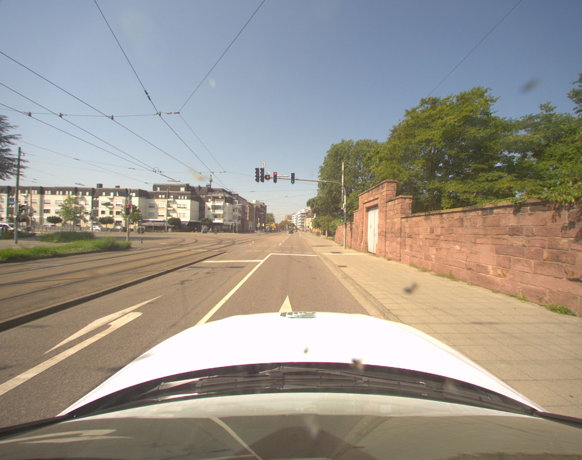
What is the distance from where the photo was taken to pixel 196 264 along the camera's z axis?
32.2ft

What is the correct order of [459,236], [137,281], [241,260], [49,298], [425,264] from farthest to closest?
[241,260], [425,264], [137,281], [459,236], [49,298]

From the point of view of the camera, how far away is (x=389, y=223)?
10335 millimetres

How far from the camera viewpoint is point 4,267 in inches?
324

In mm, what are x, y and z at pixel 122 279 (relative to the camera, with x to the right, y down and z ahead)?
(-4864, 1406, 6413)

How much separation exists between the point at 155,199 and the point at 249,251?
66818mm

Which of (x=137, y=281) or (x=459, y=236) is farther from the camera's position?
(x=137, y=281)

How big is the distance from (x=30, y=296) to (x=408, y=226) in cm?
1115

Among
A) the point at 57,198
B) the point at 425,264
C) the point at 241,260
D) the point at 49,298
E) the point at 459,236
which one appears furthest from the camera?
the point at 57,198

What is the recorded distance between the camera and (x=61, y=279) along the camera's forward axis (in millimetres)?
6388

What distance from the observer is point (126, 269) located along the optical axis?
8097 mm

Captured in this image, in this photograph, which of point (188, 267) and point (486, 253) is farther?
point (188, 267)

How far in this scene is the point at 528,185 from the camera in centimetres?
1146

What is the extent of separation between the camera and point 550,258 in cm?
376

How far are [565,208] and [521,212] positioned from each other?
731 mm

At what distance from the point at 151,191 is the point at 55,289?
7527 cm

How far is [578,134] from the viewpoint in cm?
286

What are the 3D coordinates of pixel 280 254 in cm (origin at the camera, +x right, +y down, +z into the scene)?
(-64, 146, 1318)

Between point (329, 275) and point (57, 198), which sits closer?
point (329, 275)

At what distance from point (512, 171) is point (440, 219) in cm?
1264

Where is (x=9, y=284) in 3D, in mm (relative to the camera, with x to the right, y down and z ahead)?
(-7621, 1450, 6079)

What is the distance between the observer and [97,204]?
6574cm

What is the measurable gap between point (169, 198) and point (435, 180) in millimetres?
72238
